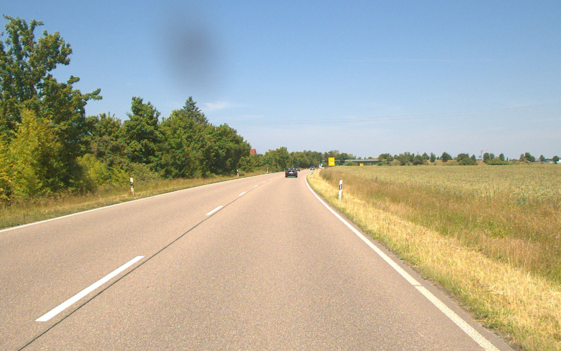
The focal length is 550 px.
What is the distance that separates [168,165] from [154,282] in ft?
136

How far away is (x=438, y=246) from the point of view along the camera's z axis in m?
10.8

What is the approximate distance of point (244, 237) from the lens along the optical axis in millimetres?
11946

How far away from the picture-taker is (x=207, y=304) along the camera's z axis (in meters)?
6.21

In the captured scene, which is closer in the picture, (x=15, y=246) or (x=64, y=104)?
(x=15, y=246)

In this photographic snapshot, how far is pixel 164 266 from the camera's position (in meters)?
8.56

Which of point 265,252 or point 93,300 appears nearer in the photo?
point 93,300

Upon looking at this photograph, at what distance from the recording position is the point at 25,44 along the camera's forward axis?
28.0 meters

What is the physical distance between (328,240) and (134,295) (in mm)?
5747

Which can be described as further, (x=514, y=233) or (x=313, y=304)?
(x=514, y=233)

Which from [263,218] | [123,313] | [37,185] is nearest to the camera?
[123,313]

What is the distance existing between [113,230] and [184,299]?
7275 millimetres

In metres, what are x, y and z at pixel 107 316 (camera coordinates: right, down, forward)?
(-1.77, 1.37, 5.69)

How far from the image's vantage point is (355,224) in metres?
14.9

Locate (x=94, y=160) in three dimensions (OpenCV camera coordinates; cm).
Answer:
(-1108, -83, 3304)

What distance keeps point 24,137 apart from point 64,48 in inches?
237

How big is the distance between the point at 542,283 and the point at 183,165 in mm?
51173

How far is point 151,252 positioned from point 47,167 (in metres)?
17.8

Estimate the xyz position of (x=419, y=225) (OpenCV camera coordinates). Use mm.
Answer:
(3897, 1336, 15453)

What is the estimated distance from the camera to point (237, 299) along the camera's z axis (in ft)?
21.1

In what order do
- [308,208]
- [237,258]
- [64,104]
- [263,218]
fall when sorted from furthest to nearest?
[64,104] > [308,208] > [263,218] > [237,258]

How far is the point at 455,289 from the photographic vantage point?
22.3ft

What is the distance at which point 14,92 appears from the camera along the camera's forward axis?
2598cm
